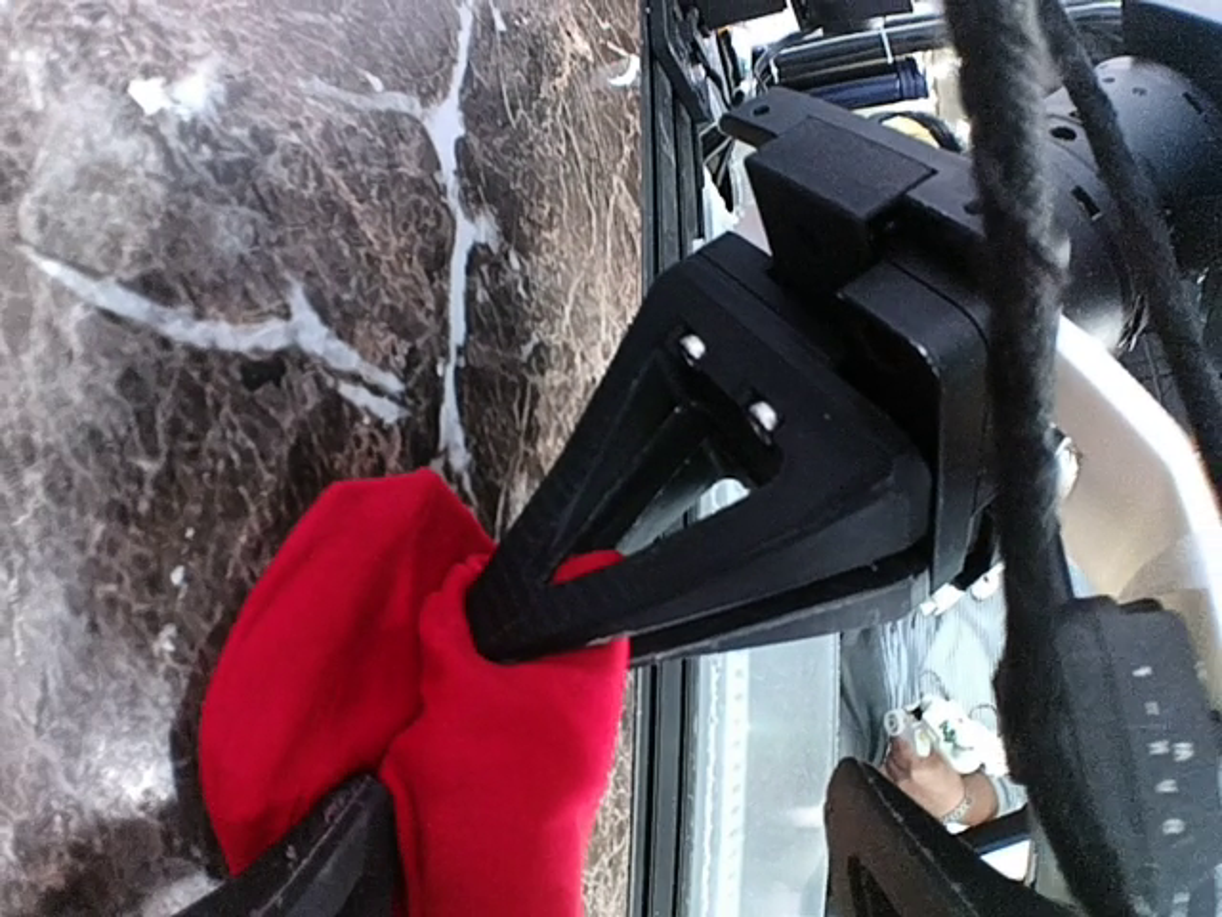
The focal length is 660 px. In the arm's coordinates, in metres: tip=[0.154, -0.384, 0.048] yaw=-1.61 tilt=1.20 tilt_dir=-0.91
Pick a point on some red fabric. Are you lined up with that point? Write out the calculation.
Red fabric: at (350, 673)
Going straight down, the gripper lands at: (564, 797)
Error right in the image: about -0.019 m
Error up in the image: about 0.020 m
Image right, in the arm's axes = (cos(yaw), sin(yaw)) = (cos(-1.61), sin(-1.61)) = (-0.039, -0.999)
Image up, in the arm's axes = (-sin(yaw), cos(yaw)) = (0.999, -0.039)
Move = error right * image right + error up * image up = -0.019 * (-0.039, -0.999) + 0.020 * (0.999, -0.039) = (0.021, 0.018) m
Target = tip + move = (0.154, -0.384) + (0.021, 0.018) = (0.175, -0.366) m
Length of the move = sqrt(0.021^2 + 0.018^2) = 0.028 m
Lined up (within 0.02 m)? 0.028 >= 0.02, so no
